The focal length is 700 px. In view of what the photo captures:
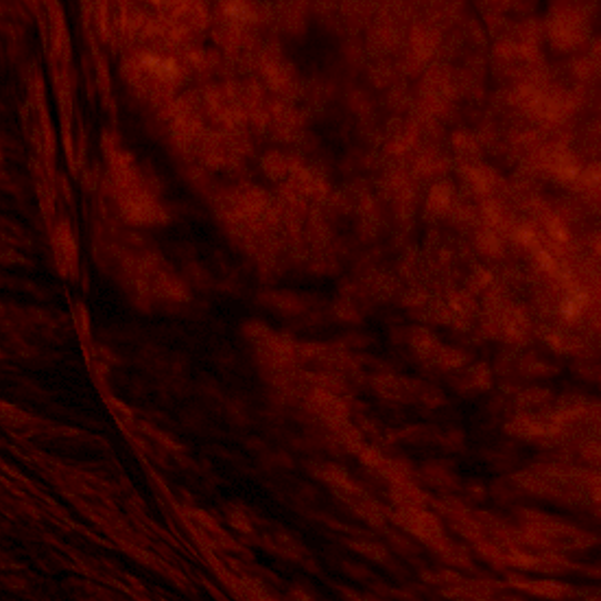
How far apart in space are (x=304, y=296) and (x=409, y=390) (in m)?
0.25

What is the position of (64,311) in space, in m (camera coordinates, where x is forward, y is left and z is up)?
(2.40, 0.83, -0.05)

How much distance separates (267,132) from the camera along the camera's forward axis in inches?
48.4

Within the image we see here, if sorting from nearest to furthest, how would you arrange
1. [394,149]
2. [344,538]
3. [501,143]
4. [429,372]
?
[501,143]
[394,149]
[429,372]
[344,538]

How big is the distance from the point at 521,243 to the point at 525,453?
367 millimetres

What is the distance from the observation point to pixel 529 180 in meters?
1.07

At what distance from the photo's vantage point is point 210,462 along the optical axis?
154 centimetres

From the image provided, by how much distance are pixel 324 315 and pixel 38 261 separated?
4.53 feet

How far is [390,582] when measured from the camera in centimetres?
153

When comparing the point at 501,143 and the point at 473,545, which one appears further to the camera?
the point at 473,545

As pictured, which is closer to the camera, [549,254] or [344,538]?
[549,254]

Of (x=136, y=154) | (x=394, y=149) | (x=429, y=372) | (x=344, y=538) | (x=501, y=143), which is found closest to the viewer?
(x=501, y=143)

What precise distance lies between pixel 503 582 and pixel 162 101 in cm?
114

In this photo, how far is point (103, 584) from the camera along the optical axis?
3.67m

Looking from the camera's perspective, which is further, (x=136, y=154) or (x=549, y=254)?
(x=136, y=154)

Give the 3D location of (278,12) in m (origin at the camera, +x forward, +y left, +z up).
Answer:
(1.15, 0.04, 0.43)

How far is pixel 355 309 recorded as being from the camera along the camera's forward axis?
49.5 inches

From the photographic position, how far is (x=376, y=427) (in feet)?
4.29

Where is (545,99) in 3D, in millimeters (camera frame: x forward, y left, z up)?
(1032, -325, 262)

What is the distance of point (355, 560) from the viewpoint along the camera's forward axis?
1.53 metres

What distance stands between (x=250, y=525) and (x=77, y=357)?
1.18 m

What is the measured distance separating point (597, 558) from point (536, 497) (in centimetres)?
19

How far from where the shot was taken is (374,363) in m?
1.27
